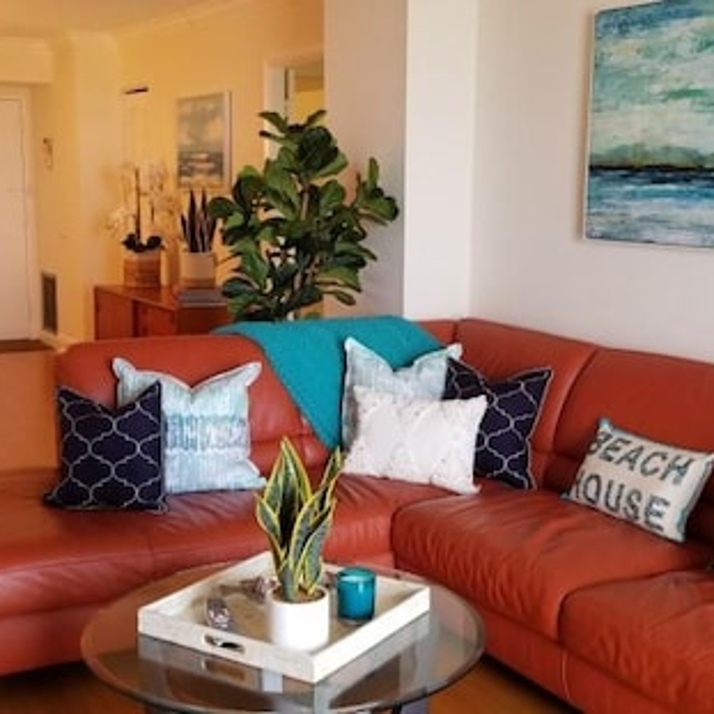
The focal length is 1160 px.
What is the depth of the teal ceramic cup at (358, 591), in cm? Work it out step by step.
Endpoints: (355, 566), (355, 623)
Actual size ≈ 10.9 cm
Size in pixels = 623 - 566 = 57 px
Distance = focal length * actual size / size in pixels = 1160 * 10.9 / 57 = 221.8 cm
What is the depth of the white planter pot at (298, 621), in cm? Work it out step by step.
Endpoints: (266, 621), (331, 621)
Actual size ≈ 11.5 cm
Size in pixels = 331 - 266 = 65 px
Distance = focal length * actual size / size in pixels = 1160 * 11.5 / 65 = 205.2 cm
